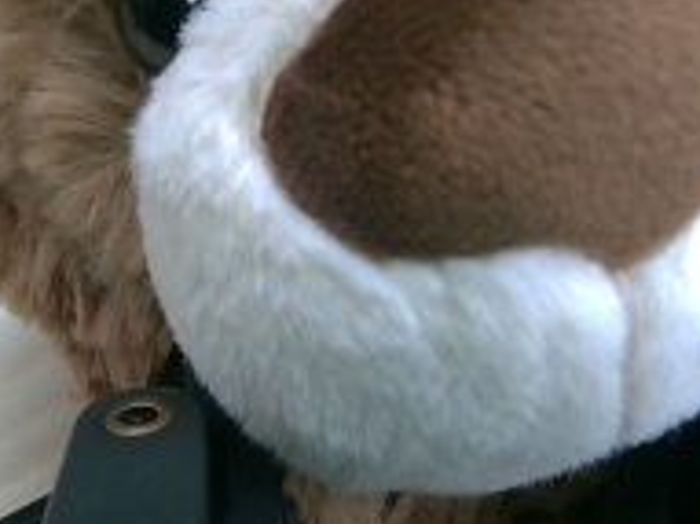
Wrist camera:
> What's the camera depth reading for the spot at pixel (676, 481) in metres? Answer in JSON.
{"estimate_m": 0.08}
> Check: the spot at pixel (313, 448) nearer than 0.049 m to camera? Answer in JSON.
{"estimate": false}
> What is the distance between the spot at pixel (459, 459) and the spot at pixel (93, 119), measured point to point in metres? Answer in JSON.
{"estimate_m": 0.05}
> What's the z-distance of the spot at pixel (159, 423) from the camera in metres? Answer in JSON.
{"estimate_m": 0.07}
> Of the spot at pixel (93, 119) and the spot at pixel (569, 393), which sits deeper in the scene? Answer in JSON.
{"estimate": "spot at pixel (93, 119)"}
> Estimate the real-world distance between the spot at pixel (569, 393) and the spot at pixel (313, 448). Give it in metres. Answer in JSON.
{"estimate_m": 0.02}
